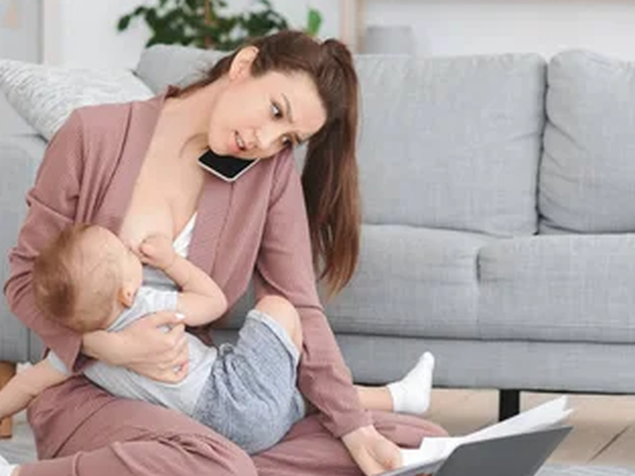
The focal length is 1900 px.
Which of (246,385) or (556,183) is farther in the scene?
(556,183)

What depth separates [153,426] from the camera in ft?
9.48

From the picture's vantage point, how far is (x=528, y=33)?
6.26m

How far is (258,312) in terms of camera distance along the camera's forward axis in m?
3.05

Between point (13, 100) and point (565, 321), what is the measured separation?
1288 millimetres

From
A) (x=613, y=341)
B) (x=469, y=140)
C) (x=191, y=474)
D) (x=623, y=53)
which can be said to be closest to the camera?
(x=191, y=474)

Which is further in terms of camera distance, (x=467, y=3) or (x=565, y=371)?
(x=467, y=3)

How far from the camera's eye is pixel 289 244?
3138mm

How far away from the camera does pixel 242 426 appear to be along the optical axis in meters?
3.00

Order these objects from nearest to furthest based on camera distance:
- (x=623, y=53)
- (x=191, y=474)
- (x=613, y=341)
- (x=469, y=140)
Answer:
1. (x=191, y=474)
2. (x=613, y=341)
3. (x=469, y=140)
4. (x=623, y=53)

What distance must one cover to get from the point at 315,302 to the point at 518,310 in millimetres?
514

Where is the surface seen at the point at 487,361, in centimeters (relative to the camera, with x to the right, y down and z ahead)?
(32, 23, 352)

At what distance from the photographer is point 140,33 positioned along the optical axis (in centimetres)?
649

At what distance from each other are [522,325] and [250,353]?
0.68 metres

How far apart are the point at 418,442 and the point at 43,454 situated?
62 centimetres

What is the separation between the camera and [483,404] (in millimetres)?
4492

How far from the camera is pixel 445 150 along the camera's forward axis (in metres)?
4.06

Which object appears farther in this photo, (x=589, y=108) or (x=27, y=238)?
(x=589, y=108)

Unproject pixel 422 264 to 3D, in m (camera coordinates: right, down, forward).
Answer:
(0.20, 0.05, 3.55)

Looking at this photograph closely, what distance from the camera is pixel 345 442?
3.03 meters

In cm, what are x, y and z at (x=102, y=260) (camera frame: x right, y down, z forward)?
(-33, 3, 290)

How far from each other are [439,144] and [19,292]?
130cm

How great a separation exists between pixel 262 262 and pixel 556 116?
1.17m
